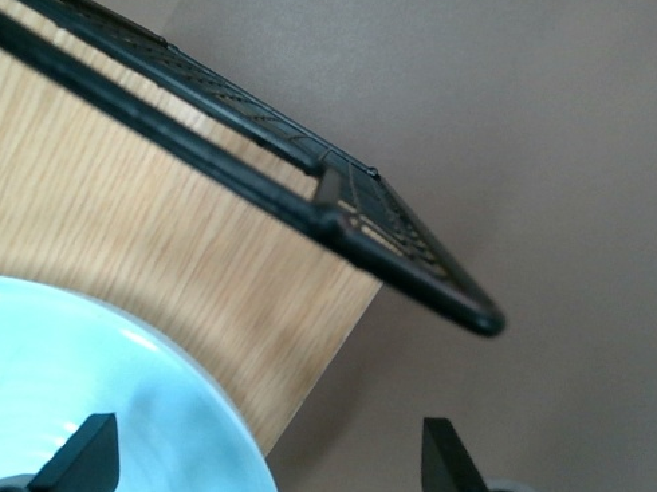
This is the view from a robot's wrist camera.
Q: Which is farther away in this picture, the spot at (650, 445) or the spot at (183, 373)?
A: the spot at (650, 445)
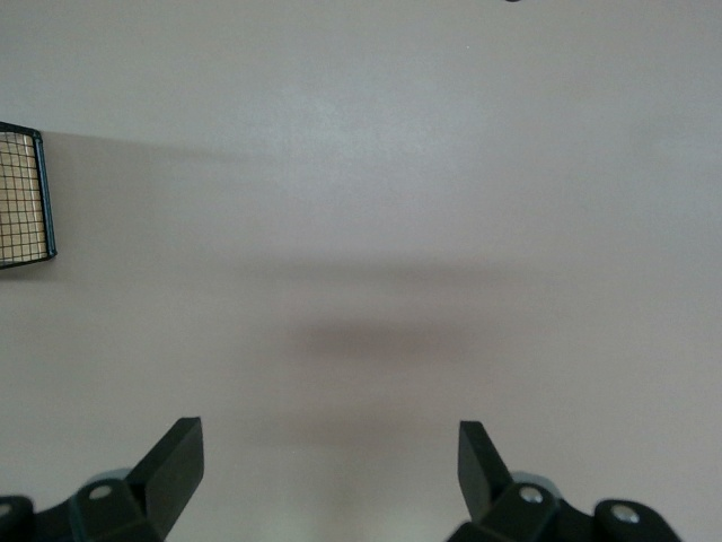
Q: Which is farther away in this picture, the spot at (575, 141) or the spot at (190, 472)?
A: the spot at (575, 141)
